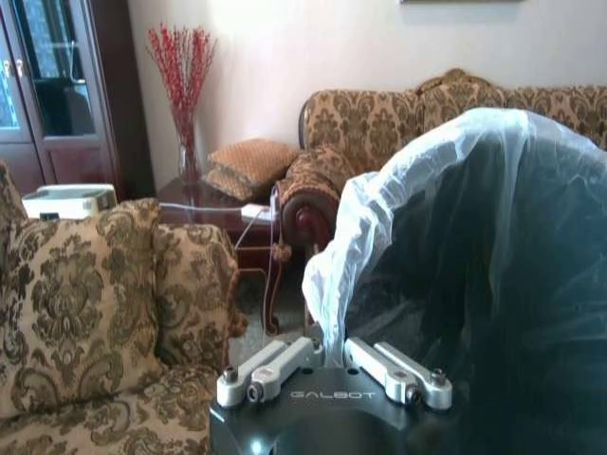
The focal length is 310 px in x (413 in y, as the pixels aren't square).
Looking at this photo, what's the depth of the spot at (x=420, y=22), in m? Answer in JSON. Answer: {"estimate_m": 2.012}
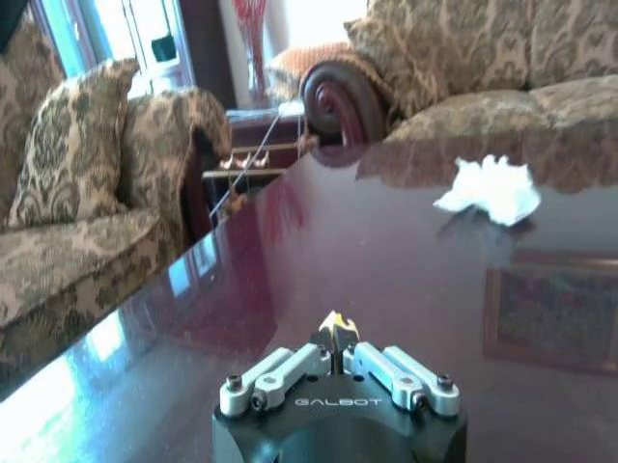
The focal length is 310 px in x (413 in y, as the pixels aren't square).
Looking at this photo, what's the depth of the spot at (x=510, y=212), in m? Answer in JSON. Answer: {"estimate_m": 0.331}
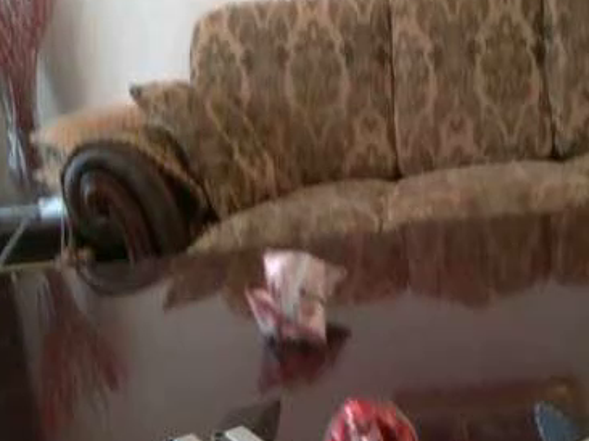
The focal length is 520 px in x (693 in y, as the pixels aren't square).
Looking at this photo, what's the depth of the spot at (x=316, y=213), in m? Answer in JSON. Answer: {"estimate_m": 1.338}
